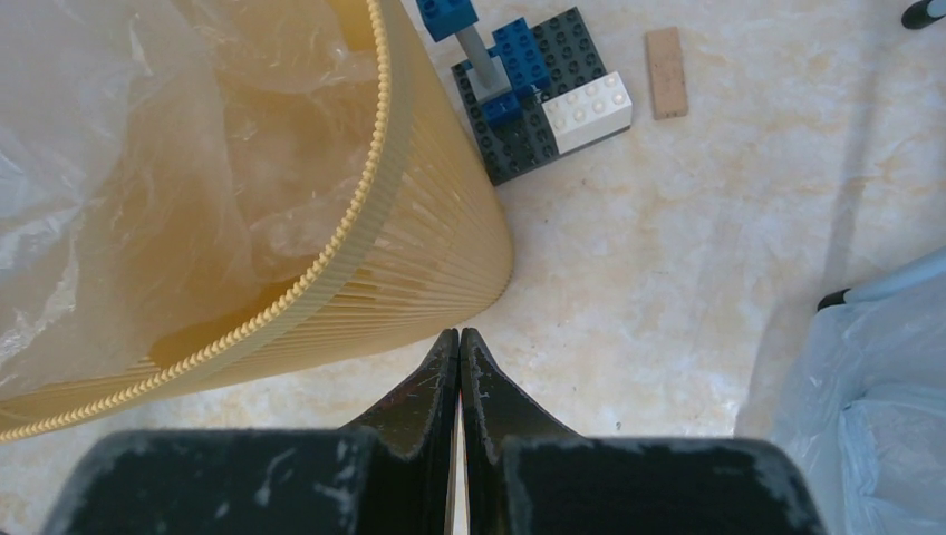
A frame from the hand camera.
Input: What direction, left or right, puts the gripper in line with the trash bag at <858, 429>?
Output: right
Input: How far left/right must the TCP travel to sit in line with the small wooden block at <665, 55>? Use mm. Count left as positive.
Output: -169
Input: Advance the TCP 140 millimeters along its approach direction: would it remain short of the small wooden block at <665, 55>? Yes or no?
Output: yes
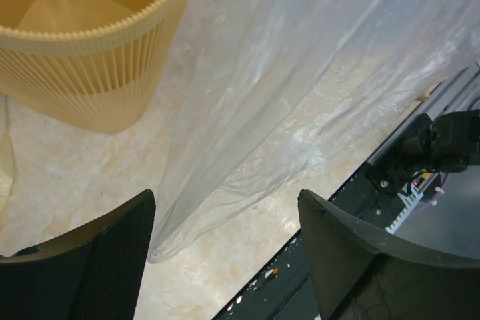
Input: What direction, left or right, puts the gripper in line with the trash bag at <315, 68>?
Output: right
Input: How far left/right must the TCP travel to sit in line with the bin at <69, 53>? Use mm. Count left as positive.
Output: 84
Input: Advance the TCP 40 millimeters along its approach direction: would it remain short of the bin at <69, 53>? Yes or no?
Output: yes
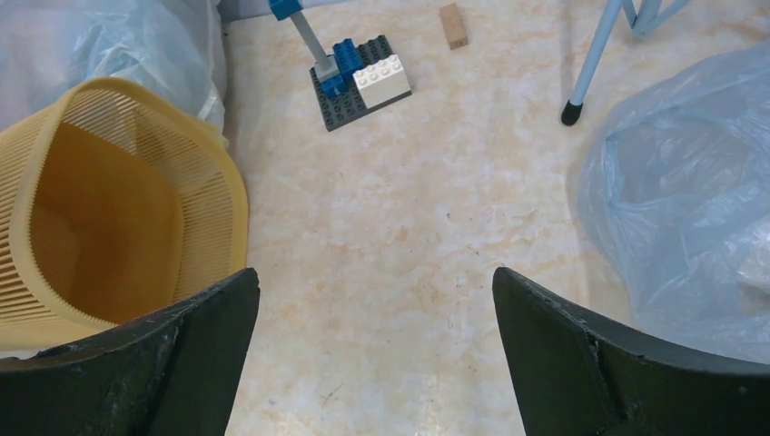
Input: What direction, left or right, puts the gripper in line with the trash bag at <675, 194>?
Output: right
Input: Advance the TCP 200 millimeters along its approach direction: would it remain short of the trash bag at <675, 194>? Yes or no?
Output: no
